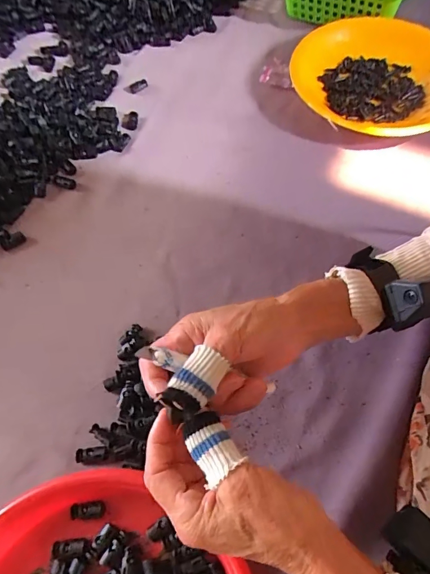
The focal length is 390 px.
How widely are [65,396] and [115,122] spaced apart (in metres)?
0.375

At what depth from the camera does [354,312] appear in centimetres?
30.7

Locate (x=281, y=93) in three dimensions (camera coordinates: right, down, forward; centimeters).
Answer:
(10.4, -28.4, 60.3)

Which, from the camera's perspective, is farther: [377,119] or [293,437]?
[377,119]

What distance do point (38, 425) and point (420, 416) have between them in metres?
0.359

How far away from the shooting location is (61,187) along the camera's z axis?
1.772 ft

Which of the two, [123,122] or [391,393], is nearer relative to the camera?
[391,393]

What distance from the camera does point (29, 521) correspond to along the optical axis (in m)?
0.333

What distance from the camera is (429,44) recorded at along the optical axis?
23.18 inches

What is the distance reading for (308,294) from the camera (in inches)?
11.71

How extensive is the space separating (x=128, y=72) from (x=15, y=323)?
1.398 ft

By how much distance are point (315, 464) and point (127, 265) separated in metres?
0.303

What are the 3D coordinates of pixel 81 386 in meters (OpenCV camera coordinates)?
(-0.132, 0.104, 0.409)

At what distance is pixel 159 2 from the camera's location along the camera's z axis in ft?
2.273

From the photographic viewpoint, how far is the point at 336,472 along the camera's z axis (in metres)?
0.330

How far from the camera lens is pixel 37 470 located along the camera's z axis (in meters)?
0.370

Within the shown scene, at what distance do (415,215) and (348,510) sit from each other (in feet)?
1.146

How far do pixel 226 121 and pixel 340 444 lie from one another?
1.496 ft

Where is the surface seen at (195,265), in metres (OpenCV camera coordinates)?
(-0.020, -0.022, 0.465)

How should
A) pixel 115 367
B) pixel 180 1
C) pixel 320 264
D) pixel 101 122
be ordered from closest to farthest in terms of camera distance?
1. pixel 115 367
2. pixel 320 264
3. pixel 101 122
4. pixel 180 1

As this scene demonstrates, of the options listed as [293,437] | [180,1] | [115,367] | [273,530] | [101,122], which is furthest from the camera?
[180,1]

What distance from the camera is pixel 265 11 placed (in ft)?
2.386

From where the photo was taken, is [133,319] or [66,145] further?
[66,145]
